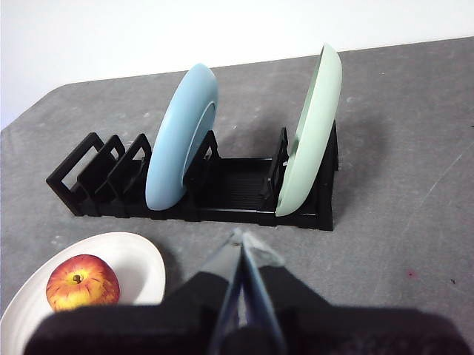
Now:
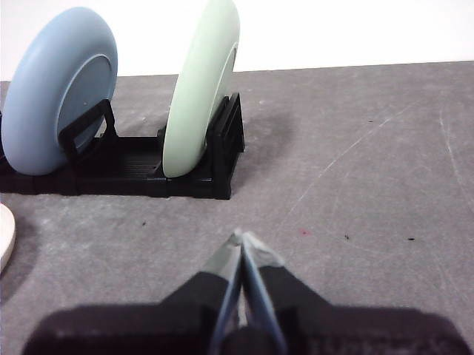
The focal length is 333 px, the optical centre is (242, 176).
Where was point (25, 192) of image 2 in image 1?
[156, 218]
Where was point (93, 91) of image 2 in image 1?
[203, 132]
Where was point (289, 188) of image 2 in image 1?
[391, 218]
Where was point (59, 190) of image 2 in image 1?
[183, 217]
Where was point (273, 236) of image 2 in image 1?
[380, 276]
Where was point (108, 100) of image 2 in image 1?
[212, 131]
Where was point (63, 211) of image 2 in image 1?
[191, 238]
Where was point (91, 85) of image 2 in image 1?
[202, 130]
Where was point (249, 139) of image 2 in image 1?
[343, 153]
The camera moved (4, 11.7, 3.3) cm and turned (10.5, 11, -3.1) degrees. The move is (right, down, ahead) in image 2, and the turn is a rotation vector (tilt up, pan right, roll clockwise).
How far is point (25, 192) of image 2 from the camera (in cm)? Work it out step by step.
Same point in image 1: (156, 218)
Lens distortion: small
With the camera's turn undone = (156, 218) rotated by (-10.5, -11, 3.1) degrees = (74, 281)
Parallax in y = 281 - 192 = 89 px
Pixels from centre = 281 - 176 = 105 px
Depth = (focal length * move down - pixels from centre * move ahead) / parallax = (333 * 11.7 - 105 * 3.3) / 89 = (3896.1 - 346.5) / 89 = 3549.6 / 89 = 39.9 cm
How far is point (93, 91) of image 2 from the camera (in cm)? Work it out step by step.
Same point in image 1: (203, 132)
Lens distortion: small
With the camera's turn undone = (203, 132) rotated by (-10.5, -11, 3.1) degrees = (137, 189)
Parallax in y = 189 - 91 = 98 px
Pixels from centre = 189 - 176 = 13 px
Depth = (focal length * move down - pixels from centre * move ahead) / parallax = (333 * 11.7 - 13 * 3.3) / 98 = (3896.1 - 42.9) / 98 = 3853.2 / 98 = 39.3 cm
